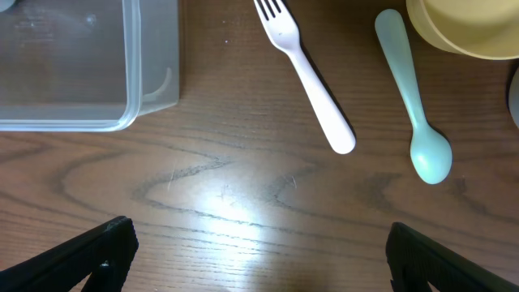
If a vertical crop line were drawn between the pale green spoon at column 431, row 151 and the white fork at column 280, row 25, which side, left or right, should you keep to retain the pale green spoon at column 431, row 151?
Right
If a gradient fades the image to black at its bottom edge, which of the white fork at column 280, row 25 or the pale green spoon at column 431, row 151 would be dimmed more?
The pale green spoon
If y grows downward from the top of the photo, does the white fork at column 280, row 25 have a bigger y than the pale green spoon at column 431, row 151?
No
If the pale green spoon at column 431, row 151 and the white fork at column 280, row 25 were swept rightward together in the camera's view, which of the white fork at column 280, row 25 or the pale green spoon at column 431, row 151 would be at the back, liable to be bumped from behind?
The white fork
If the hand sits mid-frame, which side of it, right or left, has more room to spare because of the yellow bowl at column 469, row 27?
Left
